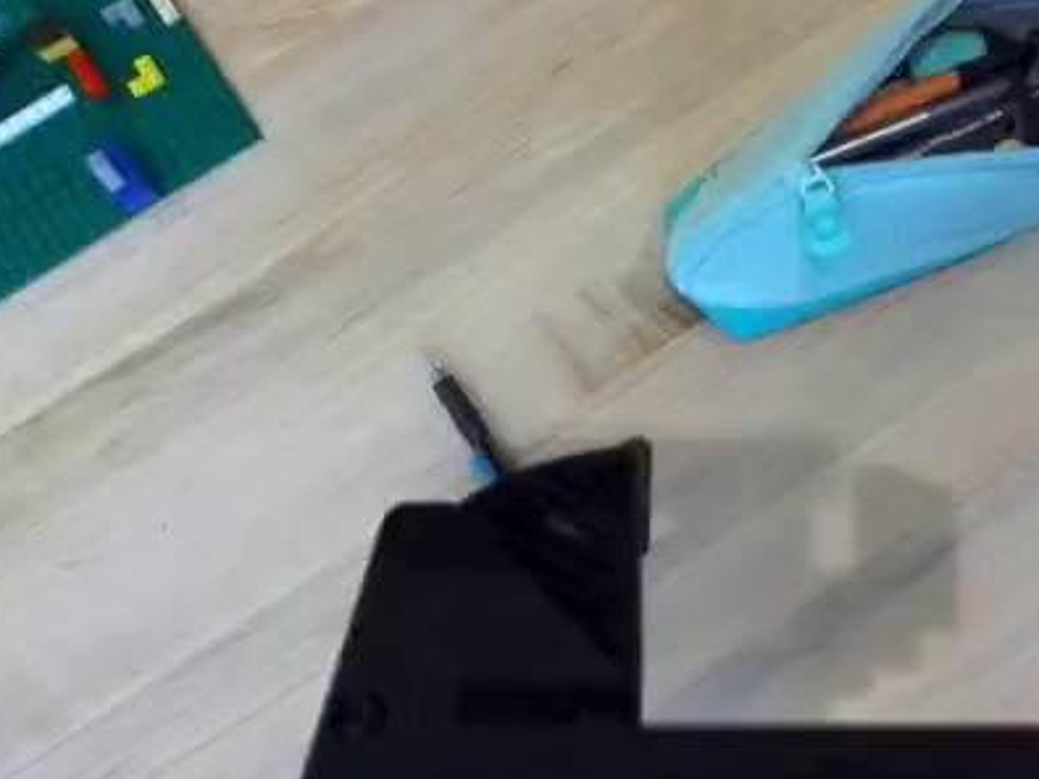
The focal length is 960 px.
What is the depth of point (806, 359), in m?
0.46
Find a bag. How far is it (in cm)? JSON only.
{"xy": [974, 172], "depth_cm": 37.8}
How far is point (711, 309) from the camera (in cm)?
44.0
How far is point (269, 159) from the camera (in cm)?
47.2
